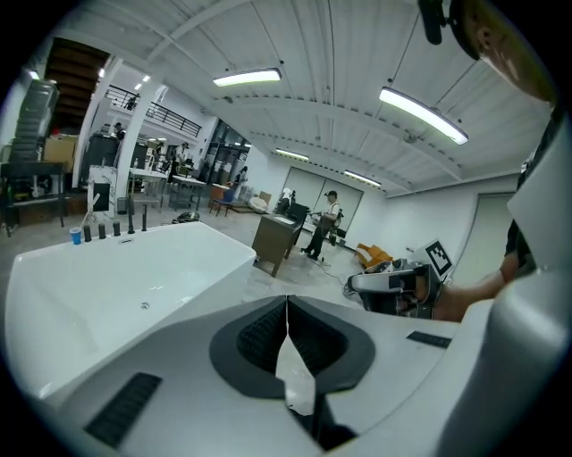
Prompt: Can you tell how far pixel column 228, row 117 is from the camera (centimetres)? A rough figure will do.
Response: 299 cm

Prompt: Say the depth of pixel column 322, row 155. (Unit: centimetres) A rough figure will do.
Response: 367 cm

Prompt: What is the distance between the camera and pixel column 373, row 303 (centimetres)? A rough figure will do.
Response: 20 cm

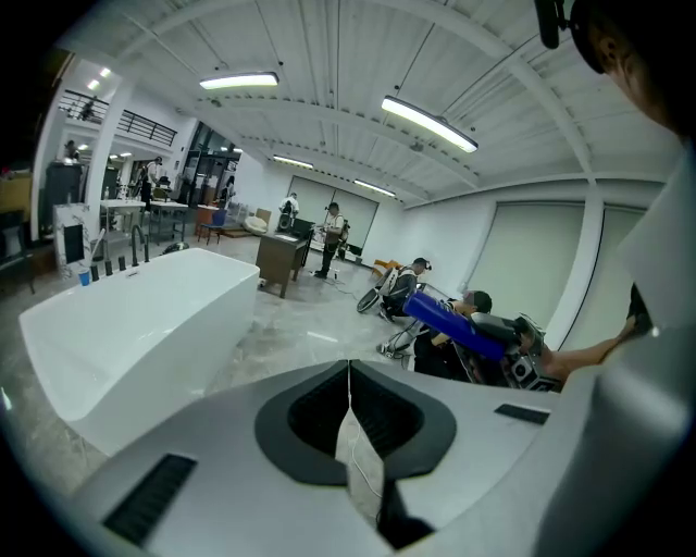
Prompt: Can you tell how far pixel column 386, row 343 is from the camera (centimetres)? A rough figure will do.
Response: 187 cm

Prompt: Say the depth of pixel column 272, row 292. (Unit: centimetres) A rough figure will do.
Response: 215 cm

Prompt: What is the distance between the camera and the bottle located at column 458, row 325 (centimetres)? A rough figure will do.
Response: 20 cm

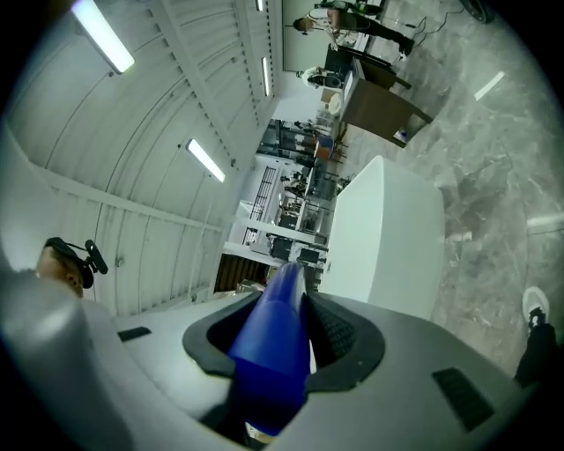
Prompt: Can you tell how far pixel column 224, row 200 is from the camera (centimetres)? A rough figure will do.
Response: 329 cm

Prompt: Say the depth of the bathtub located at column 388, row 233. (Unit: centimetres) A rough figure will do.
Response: 53 cm

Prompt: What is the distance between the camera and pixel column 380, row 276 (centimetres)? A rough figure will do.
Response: 49 cm

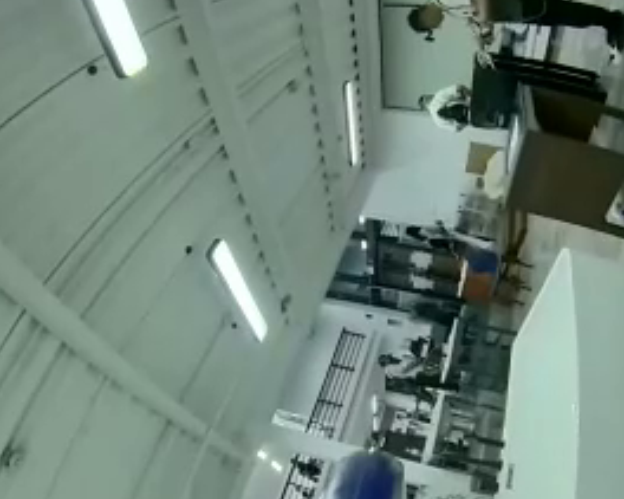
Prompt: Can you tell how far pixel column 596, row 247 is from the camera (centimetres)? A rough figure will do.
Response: 204 cm

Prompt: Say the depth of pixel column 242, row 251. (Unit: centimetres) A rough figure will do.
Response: 345 cm

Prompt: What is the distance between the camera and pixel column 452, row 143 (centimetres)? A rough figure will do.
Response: 514 cm

